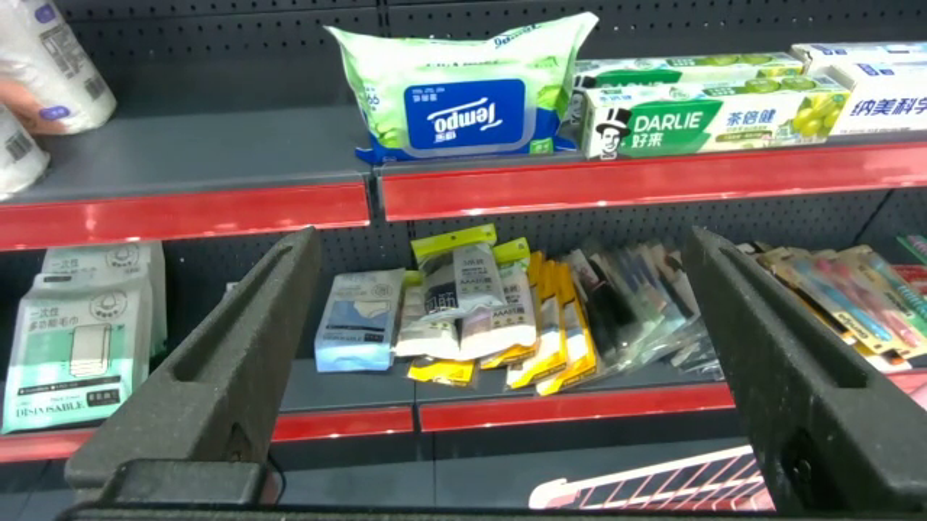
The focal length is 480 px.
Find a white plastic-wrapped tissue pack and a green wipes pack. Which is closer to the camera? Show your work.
White plastic-wrapped tissue pack: pixel (55, 94), depth ≈ 46.7 cm
Green wipes pack: pixel (458, 99), depth ≈ 36.5 cm
Depths: 36.5 < 46.7
Closer: green wipes pack
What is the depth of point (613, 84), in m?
0.416
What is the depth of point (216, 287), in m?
0.881
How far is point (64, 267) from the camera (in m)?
0.784
